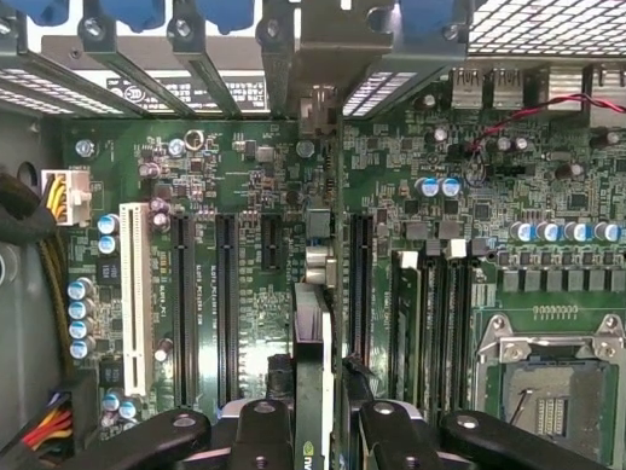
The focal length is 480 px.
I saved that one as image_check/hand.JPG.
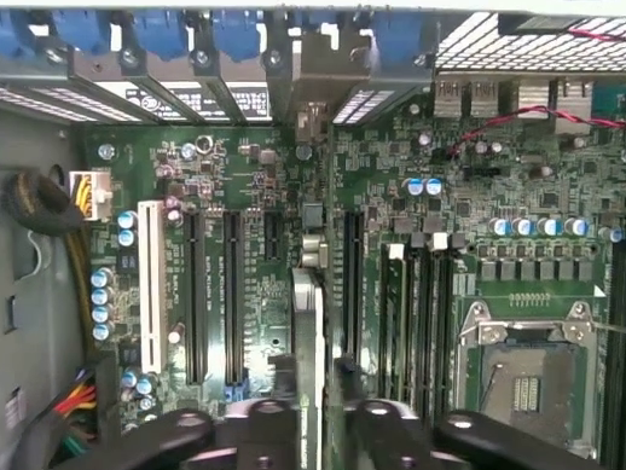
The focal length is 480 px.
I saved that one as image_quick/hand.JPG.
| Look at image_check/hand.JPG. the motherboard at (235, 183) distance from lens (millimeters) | 217 |
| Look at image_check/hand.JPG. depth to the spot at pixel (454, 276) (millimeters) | 225 |
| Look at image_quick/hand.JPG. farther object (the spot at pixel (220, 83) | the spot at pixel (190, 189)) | spot at pixel (190, 189) |
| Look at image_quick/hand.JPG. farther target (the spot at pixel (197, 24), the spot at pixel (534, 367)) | spot at pixel (534, 367) |
